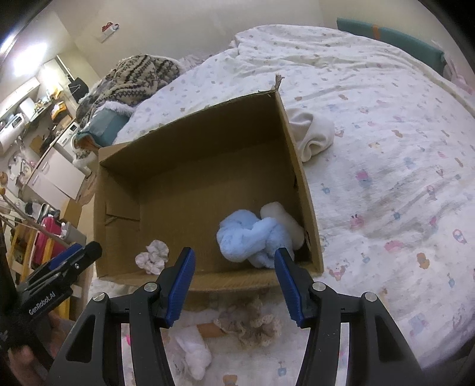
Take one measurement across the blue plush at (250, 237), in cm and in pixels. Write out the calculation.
Physical span: about 8.4 cm
Opposite edges: (218, 230), (291, 248)
Span in pixels = sqrt((291 - 218)^2 + (248 - 230)^2) = 75 px
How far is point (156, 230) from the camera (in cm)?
29.2
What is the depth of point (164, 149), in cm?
23.9
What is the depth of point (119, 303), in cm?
6.5
